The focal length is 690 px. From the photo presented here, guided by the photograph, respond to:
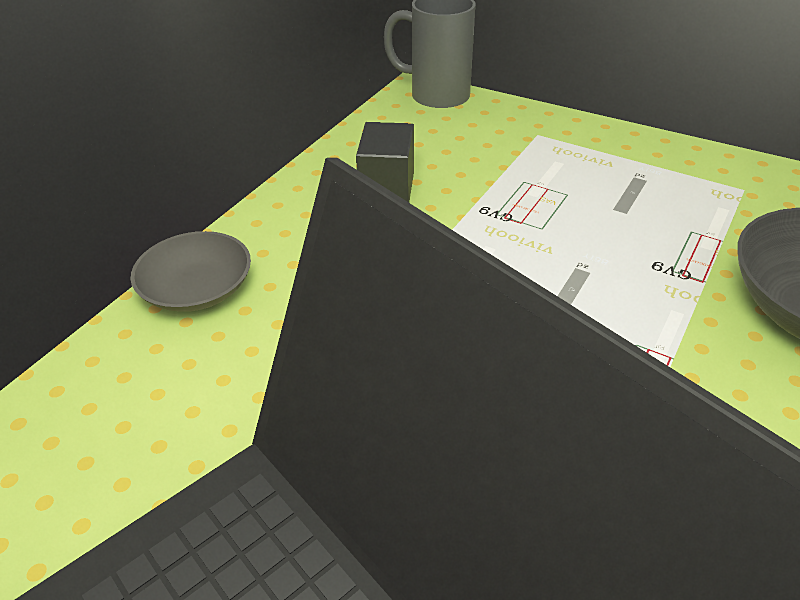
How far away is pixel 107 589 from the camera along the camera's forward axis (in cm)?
36.4

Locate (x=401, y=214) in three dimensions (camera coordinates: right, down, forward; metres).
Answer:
(0.001, -0.040, 0.321)

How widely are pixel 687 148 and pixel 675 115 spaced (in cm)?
221.8

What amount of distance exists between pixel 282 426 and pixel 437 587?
132 mm

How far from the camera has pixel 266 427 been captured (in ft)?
1.378

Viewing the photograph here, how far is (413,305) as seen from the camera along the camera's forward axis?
0.322 meters

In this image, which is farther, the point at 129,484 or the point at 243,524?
the point at 129,484

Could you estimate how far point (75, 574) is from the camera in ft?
1.219

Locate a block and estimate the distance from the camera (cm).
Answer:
[388,155], 60.1 cm

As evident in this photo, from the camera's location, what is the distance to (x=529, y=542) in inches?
11.51

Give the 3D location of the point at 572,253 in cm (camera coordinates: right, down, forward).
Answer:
(14.7, -4.0, 58.6)

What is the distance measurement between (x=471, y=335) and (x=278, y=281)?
0.973 ft

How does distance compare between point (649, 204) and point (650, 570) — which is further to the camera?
point (649, 204)

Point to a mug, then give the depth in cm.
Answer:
(437, 50), 73.8 cm

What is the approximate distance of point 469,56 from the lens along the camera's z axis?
29.85 inches

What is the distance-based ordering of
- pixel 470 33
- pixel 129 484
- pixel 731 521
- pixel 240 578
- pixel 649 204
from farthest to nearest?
pixel 470 33 → pixel 649 204 → pixel 129 484 → pixel 240 578 → pixel 731 521

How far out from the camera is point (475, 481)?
0.309 metres

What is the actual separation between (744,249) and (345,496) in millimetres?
363

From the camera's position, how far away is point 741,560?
232 millimetres
